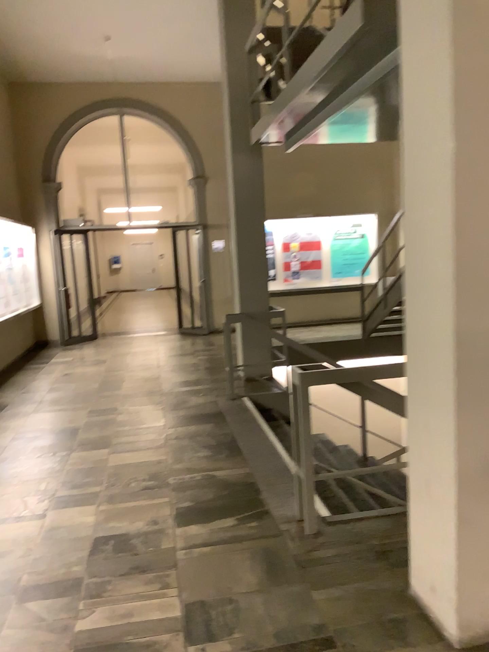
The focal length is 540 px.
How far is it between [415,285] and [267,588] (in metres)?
1.53

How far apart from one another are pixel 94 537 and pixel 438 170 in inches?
100

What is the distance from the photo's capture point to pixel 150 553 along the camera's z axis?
9.27ft

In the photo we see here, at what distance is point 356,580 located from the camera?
250 centimetres

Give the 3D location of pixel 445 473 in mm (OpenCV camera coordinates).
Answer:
(780, 597, 2088)

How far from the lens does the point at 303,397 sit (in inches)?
114

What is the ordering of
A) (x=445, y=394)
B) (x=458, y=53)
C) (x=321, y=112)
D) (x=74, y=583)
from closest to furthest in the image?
(x=458, y=53)
(x=445, y=394)
(x=74, y=583)
(x=321, y=112)

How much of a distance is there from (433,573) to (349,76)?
2.87m

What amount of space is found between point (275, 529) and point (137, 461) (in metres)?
1.48

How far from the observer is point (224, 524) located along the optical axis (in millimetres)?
3078

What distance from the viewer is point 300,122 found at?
4.72 metres

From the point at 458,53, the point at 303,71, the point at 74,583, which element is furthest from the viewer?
the point at 303,71

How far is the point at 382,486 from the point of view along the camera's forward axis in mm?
3777

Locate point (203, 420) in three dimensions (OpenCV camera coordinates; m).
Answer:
(-0.37, 0.93, 4.99)

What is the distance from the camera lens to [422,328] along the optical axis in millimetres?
2078

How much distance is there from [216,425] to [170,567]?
217 cm

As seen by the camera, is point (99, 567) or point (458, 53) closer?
point (458, 53)

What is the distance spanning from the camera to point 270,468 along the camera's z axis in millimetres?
3820

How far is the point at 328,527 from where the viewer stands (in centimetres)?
298

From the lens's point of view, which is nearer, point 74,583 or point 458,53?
point 458,53

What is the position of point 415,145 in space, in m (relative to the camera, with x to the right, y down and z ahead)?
(0.61, -0.62, 1.94)

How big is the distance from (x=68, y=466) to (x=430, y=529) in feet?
9.31
